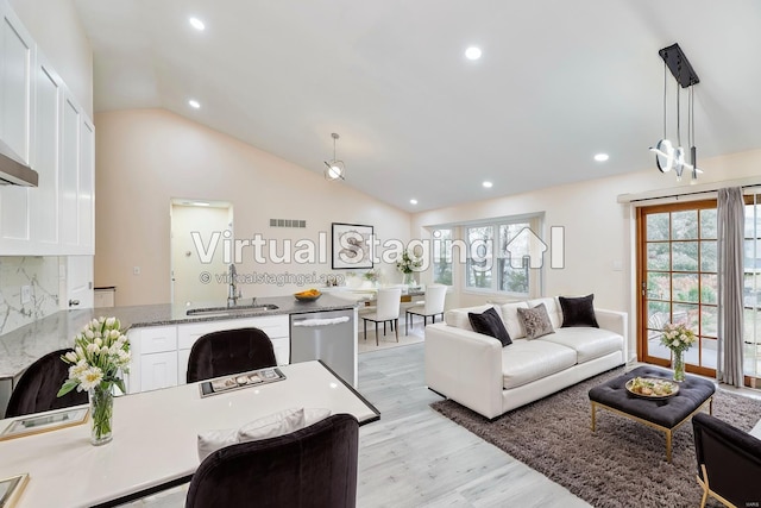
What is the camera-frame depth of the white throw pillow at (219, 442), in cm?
89.0
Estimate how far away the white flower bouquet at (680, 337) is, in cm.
274.8
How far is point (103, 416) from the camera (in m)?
1.062
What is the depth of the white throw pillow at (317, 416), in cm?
100.9
